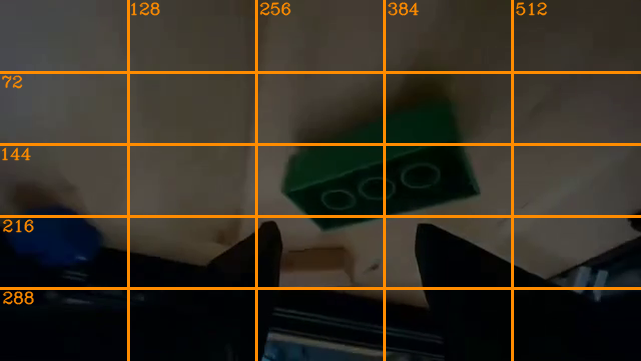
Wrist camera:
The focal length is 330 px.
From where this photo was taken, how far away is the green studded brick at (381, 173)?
11.4 cm
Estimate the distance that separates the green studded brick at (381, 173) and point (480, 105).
4.1 cm
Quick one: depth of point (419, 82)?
10.7 cm
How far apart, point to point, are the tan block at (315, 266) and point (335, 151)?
10.3 cm
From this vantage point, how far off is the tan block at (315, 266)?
20.2 cm
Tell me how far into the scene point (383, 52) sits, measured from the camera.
10.1 cm
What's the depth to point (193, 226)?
19.5 cm
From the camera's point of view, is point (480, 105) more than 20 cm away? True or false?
False
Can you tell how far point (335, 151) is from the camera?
12.1 cm
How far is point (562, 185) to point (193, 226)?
19.2 cm
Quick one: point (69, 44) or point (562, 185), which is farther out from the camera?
Point (562, 185)
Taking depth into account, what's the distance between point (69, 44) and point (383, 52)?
10.4 cm
